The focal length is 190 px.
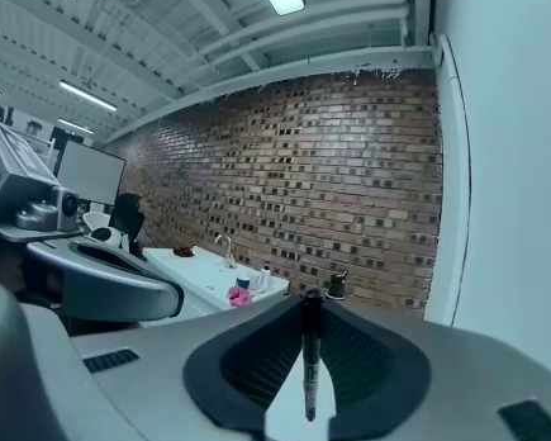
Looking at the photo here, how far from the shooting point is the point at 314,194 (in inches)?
48.27

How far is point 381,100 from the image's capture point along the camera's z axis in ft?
3.365

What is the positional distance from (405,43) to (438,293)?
155.0 cm

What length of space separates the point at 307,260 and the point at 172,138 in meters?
2.427

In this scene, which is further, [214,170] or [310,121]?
[214,170]

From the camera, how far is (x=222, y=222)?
166.2 cm

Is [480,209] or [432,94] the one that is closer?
[480,209]

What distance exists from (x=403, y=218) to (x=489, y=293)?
692mm

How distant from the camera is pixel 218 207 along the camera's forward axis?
1707mm

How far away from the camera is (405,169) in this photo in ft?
3.029

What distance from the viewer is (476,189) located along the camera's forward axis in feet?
1.357

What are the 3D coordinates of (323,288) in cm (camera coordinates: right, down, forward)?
(28.4, 42.2, 113.0)

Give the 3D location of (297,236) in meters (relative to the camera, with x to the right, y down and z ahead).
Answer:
(0.139, 0.106, 1.265)

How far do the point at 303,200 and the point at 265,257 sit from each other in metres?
0.488

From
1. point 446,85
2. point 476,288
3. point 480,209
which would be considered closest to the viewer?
point 476,288

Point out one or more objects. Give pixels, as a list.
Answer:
- slim black pen [310, 356]

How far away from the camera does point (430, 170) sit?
2.776 feet

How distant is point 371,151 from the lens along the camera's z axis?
1044 millimetres
